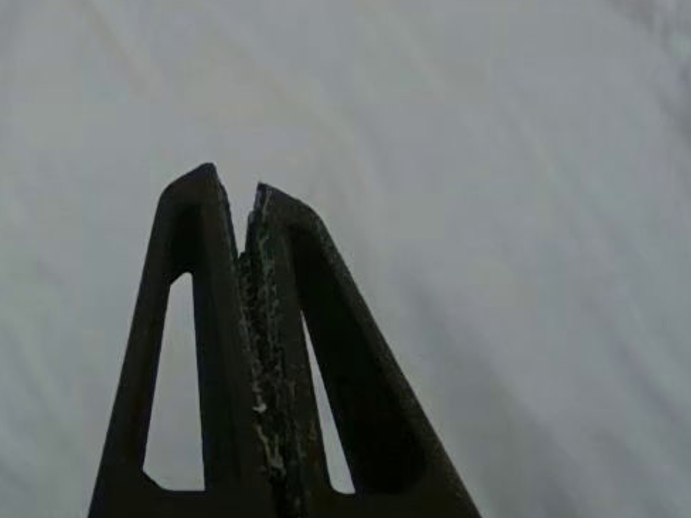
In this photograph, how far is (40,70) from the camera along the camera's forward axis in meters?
0.463

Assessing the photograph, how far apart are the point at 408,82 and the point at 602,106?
9.1cm

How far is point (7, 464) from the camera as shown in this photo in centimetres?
36.8

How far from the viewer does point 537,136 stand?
44.7 cm

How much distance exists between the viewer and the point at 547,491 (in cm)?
39.6

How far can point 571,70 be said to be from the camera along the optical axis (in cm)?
47.8

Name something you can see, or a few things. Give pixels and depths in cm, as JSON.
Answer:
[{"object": "duvet", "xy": [329, 96], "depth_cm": 45.4}]

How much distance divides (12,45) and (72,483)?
0.247m

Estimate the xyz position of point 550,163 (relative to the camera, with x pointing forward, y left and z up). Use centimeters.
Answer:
(43.9, -8.9, 4.3)

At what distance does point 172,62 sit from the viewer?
0.470 meters

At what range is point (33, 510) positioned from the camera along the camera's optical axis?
36.8cm

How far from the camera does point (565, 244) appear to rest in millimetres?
420

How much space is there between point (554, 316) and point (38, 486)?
227 millimetres

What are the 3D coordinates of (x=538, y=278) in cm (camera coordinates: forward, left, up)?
(41.1, -7.9, -0.8)

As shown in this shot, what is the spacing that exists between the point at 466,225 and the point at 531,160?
49 millimetres
